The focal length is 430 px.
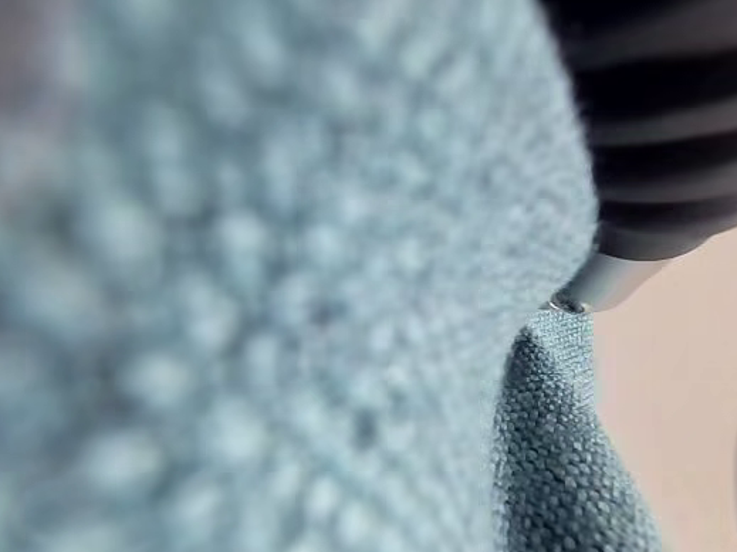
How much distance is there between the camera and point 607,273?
91 millimetres

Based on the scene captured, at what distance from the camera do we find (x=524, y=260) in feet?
0.157

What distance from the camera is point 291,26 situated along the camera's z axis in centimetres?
3.1

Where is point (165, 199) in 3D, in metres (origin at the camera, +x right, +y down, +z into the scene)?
(-0.015, -0.006, 0.032)

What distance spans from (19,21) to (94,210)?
0.012 meters

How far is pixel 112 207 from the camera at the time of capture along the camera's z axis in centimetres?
3.2

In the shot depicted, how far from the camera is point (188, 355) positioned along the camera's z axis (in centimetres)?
3.3

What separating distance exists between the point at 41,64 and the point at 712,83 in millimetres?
59

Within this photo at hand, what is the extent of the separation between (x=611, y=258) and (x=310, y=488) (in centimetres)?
7.9

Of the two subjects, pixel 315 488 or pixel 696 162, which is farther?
pixel 696 162

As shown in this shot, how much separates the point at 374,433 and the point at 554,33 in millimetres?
42

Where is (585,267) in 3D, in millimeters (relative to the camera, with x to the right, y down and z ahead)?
(50, -2, 95)

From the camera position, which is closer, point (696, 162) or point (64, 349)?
point (64, 349)

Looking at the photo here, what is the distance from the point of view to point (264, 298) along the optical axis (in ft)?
0.110

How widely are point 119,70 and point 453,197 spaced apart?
0.086 feet

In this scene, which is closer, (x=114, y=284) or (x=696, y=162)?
(x=114, y=284)

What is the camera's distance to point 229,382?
0.107 feet

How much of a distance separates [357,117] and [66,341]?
0.026m

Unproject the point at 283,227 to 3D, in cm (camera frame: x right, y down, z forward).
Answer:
(-0.6, -0.4, 3.3)

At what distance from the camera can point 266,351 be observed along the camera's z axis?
34mm

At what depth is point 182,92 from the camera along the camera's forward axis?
0.031 meters
